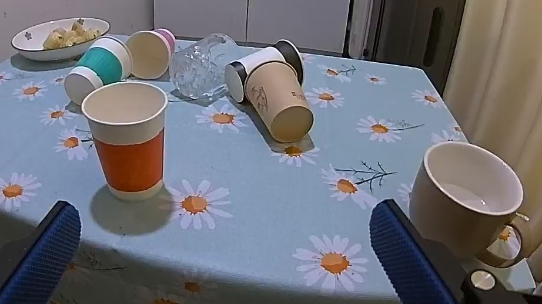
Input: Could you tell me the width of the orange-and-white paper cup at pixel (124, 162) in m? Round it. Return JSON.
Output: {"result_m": 0.06}
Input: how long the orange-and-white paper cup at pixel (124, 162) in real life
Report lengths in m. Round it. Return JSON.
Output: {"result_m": 0.11}
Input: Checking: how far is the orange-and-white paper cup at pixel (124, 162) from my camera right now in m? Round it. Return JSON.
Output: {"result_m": 0.29}
